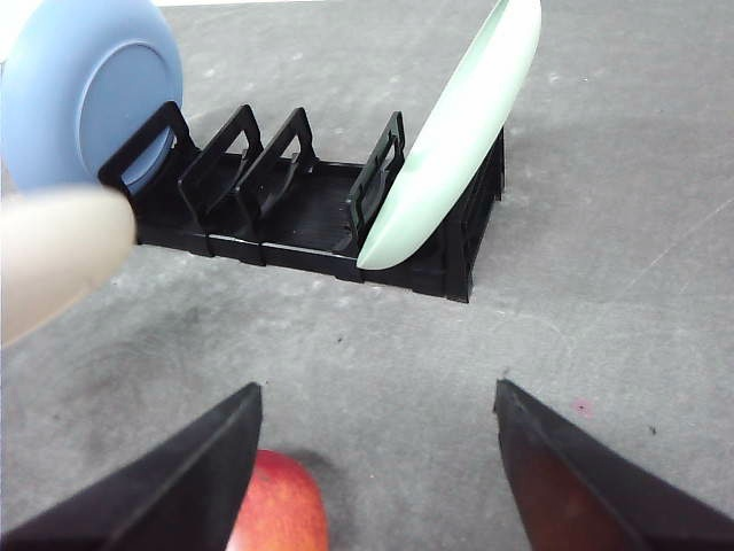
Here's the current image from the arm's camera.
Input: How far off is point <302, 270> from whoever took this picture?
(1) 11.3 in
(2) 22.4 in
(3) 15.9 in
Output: 3
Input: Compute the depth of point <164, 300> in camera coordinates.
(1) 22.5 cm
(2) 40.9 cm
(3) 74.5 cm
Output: 2
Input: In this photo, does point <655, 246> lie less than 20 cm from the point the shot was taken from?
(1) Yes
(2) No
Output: 2
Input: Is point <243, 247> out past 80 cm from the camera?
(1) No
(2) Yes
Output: 1
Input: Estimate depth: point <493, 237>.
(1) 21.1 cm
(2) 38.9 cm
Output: 2
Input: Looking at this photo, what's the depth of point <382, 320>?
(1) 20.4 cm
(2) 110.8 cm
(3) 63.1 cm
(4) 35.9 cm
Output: 4
